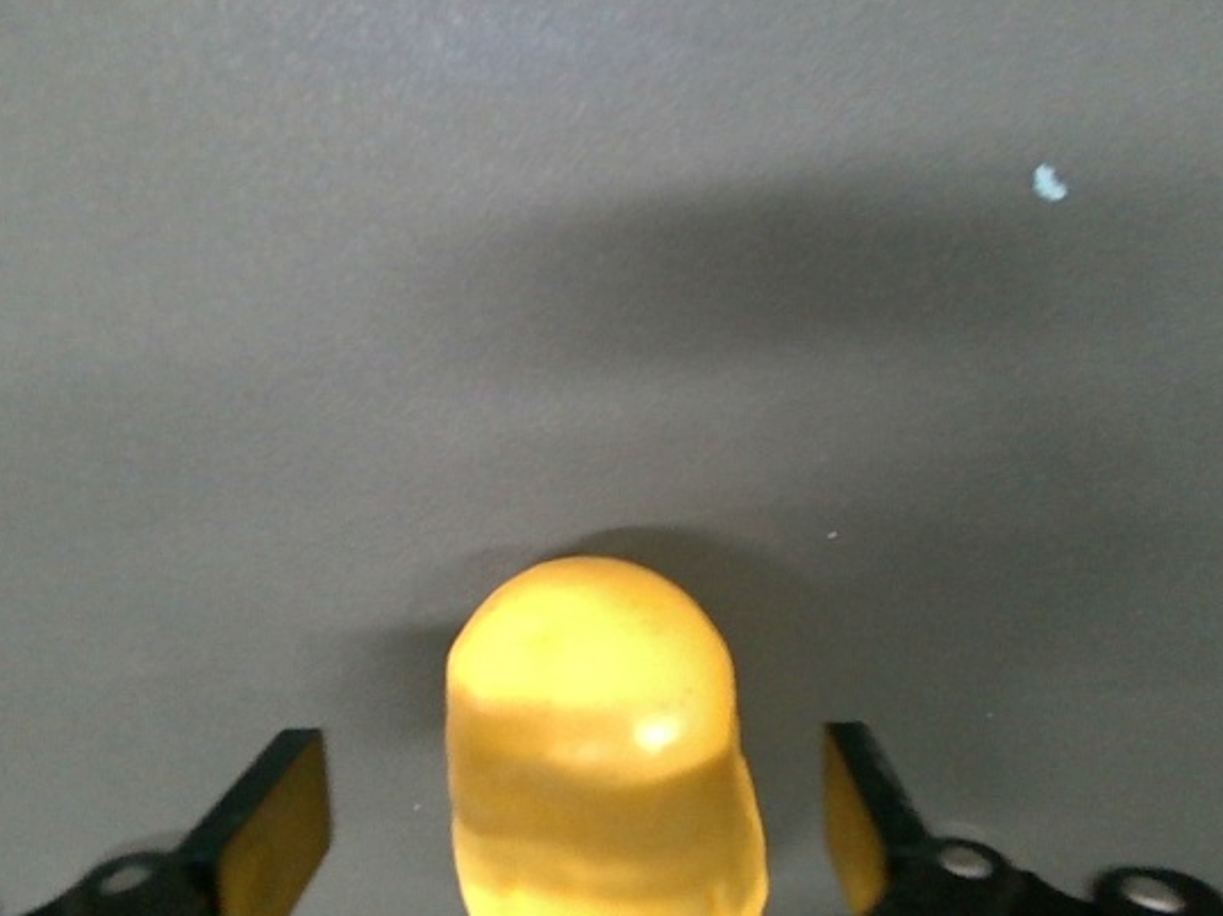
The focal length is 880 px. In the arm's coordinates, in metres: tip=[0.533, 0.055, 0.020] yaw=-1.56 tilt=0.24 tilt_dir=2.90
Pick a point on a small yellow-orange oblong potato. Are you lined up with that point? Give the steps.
Small yellow-orange oblong potato: pixel (603, 771)
Spot straight below the gripper: (579, 786)
Gap right in the image ~ 0.007 m
Gap up in the image ~ 0.021 m
Image right, in the arm's axes = (cos(yaw), sin(yaw)) = (cos(-1.56), sin(-1.56)) = (0.011, -1.000)
Image up, in the arm's axes = (-sin(yaw), cos(yaw)) = (1.000, 0.011)
Move = gap right * image right + gap up * image up = 0.007 * (0.011, -1.000) + 0.021 * (1.000, 0.011) = (0.021, -0.007) m
Goal = tip + move = (0.533, 0.055) + (0.021, -0.007) = (0.554, 0.048) m
Length of the move = sqrt(0.021**2 + (-0.007)**2) = 0.022 m
Lined up (within 0.02 m)? 0.022 >= 0.02, so no
